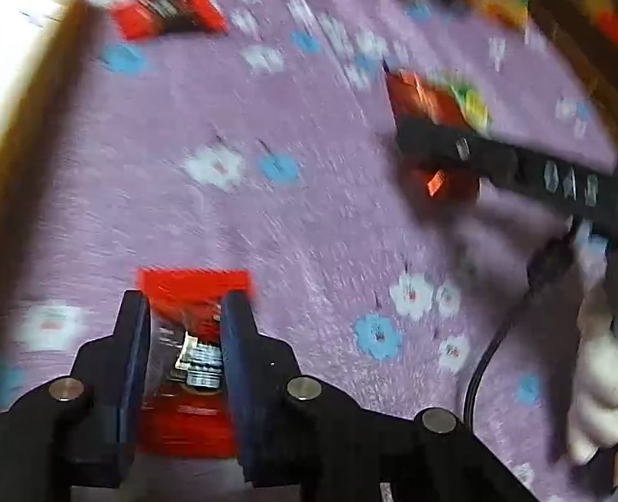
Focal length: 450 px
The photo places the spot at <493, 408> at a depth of 7 in.
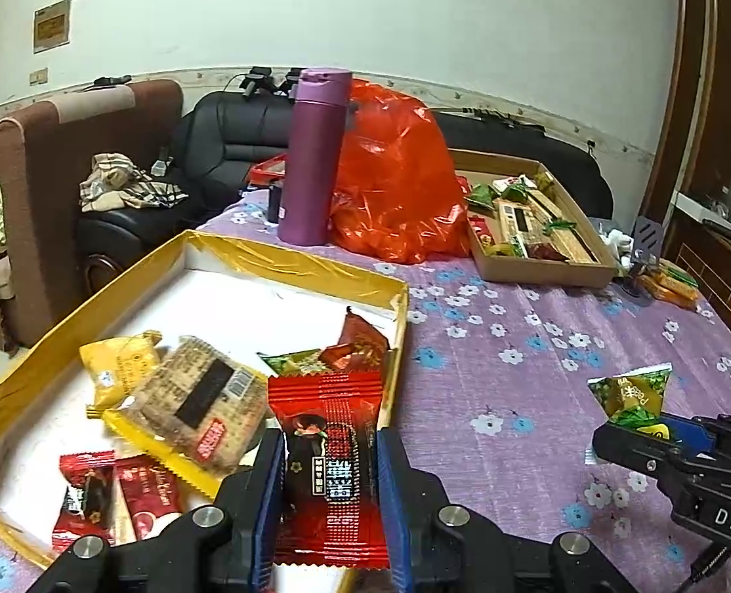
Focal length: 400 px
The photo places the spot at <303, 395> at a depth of 5 in.
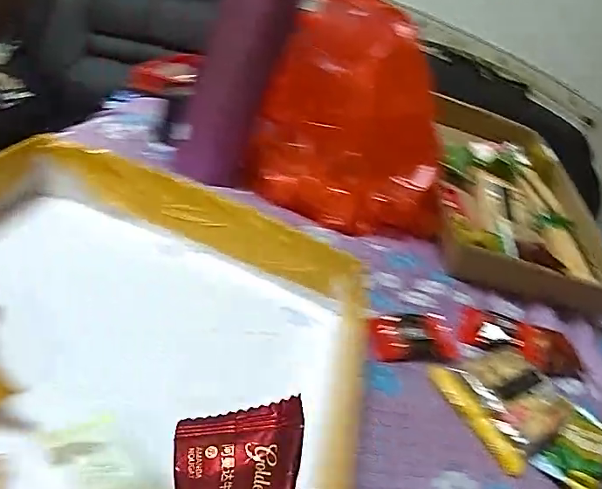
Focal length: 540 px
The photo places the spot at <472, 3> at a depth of 64 in.
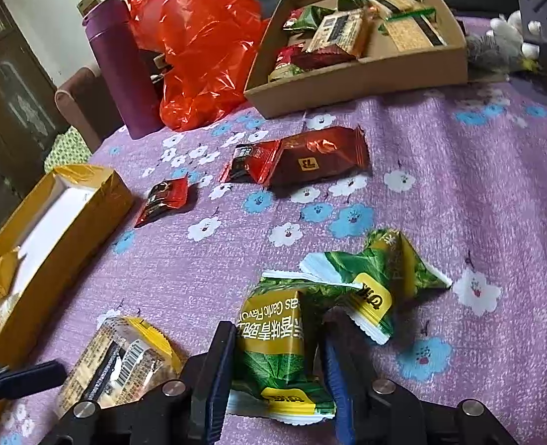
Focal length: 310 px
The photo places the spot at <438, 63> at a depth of 8 in.
